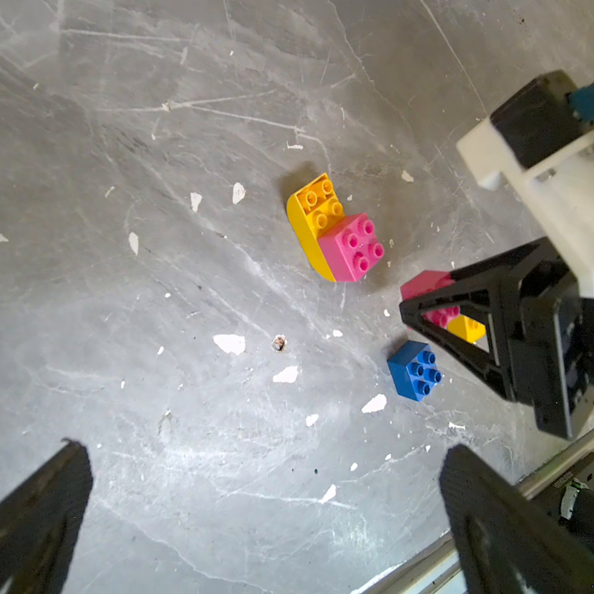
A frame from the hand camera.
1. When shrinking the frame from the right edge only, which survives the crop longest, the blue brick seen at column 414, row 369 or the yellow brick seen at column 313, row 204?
the yellow brick
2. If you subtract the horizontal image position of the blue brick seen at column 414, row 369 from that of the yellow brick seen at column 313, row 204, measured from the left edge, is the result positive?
no
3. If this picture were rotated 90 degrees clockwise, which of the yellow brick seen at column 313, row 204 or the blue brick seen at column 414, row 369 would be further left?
the blue brick
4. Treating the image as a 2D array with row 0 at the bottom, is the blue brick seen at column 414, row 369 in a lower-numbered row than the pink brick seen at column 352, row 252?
yes
